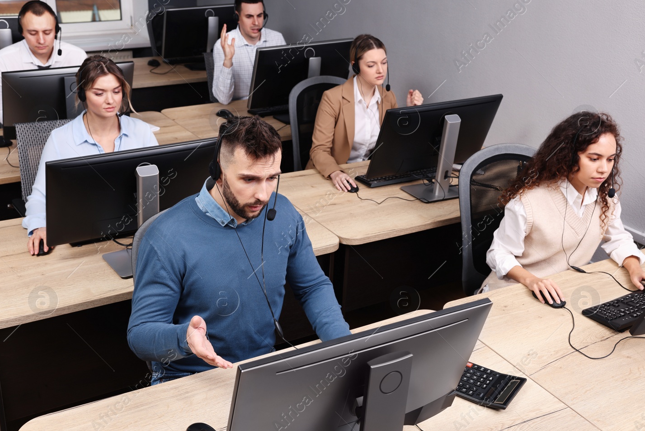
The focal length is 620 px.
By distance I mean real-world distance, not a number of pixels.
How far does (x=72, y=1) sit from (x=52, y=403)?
452 cm

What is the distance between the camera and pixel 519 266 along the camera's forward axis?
2057mm

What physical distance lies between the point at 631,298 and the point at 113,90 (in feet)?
6.25

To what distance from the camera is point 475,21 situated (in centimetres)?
314

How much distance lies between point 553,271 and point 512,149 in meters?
0.48

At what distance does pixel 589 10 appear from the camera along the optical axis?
2.63 meters

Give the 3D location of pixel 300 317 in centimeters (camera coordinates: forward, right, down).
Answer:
(239, -8, 39)

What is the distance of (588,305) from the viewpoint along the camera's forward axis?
1.94 meters

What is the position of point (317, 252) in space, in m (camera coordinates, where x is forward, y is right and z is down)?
(2.19, -0.02, 0.13)

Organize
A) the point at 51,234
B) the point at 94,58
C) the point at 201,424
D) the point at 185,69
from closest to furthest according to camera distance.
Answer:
the point at 201,424 → the point at 51,234 → the point at 94,58 → the point at 185,69

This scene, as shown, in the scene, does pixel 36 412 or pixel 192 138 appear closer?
pixel 36 412

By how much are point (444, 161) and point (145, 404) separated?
164cm

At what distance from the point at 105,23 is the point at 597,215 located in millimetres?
4939

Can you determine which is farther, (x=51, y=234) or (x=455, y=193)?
(x=455, y=193)

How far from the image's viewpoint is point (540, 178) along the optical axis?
82.5 inches

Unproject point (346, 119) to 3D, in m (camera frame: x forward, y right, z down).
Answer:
(2.98, 0.11, -0.46)

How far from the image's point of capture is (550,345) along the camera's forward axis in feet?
5.70

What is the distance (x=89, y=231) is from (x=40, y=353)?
42 cm

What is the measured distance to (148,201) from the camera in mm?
1903

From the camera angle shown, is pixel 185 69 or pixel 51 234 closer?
pixel 51 234

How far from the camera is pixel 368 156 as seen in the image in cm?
321

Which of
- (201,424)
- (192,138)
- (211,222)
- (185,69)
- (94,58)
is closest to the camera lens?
(201,424)

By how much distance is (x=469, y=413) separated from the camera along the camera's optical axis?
57.8 inches
